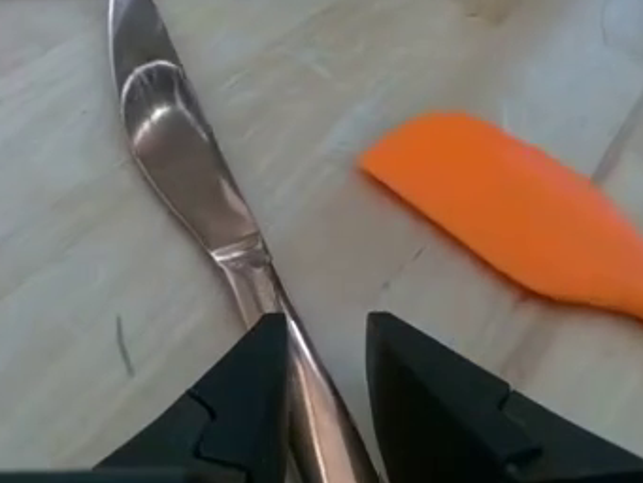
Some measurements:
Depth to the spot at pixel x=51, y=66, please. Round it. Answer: around 17 centimetres
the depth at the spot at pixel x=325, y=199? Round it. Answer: around 15 centimetres
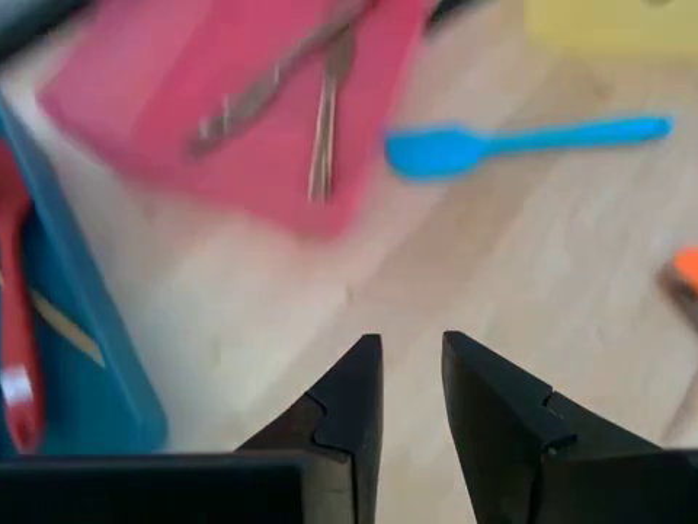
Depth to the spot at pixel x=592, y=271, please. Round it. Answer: around 29 centimetres
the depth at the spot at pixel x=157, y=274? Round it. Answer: around 29 centimetres
